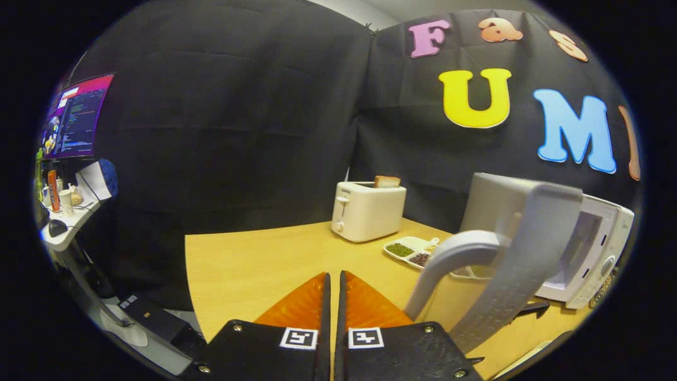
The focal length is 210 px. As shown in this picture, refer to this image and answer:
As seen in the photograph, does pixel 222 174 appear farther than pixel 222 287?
Yes

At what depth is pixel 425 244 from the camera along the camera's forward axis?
0.506m

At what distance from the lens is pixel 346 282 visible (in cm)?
12.8

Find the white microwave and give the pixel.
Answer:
[599,242]

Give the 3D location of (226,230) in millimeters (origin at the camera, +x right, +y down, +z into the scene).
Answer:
(-459, 188, 750)

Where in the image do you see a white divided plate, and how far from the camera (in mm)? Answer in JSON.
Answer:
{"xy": [404, 248], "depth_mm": 473}

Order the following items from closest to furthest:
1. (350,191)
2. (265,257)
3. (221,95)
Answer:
(265,257) < (350,191) < (221,95)

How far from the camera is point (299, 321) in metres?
0.080

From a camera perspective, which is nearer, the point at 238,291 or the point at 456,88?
the point at 238,291

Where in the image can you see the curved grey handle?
[451,259]

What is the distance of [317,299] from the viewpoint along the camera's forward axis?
104mm

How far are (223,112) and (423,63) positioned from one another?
895mm

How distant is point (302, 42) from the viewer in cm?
73.4

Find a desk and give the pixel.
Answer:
(73, 224)

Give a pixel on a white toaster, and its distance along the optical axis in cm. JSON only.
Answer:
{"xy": [368, 211], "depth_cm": 51.0}

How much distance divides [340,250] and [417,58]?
100.2 centimetres

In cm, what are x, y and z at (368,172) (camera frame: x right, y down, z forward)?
(14.5, -10.0, 99.0)

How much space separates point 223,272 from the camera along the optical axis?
1.011 feet

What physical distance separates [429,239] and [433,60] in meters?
0.866

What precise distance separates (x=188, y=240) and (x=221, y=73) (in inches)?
27.50

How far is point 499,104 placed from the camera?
19.58 inches

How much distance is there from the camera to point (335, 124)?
37.28 inches

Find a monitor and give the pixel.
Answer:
[79,117]
